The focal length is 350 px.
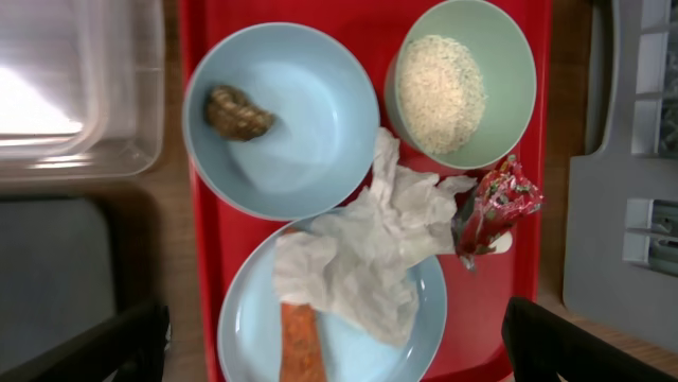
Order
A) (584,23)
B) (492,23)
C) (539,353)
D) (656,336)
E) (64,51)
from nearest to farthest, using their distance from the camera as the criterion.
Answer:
(539,353) < (64,51) < (492,23) < (656,336) < (584,23)

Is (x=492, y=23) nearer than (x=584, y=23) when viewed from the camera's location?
Yes

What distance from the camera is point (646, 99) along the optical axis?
28.5cm

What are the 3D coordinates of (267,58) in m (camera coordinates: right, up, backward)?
(-0.050, 0.091, -0.235)

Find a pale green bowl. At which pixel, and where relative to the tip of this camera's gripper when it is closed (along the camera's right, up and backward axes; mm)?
(513, 64), offset (137, 134, -173)

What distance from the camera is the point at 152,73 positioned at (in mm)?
227

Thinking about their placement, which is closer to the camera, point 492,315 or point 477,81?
point 477,81

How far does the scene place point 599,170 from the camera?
32.1cm

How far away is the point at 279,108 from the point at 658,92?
0.308 meters

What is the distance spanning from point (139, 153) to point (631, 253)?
40.9 centimetres

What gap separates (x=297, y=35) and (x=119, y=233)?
0.590 feet

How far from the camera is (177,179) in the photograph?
0.796 ft

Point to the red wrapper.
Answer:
(496, 207)

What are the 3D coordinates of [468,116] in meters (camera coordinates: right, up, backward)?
(0.111, 0.065, -0.294)

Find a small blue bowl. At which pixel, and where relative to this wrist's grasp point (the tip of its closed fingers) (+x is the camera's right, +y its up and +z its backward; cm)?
(317, 117), offset (-1.6, 9.0, -16.4)

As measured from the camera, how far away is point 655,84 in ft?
0.922

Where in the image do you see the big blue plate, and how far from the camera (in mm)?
[244,329], 263 mm

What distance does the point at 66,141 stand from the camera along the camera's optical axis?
218 millimetres

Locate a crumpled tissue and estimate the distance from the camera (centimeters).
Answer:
(360, 249), 24.2 centimeters

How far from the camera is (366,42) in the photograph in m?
0.269

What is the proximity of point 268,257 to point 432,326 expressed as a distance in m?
0.155

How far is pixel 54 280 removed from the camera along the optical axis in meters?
0.225
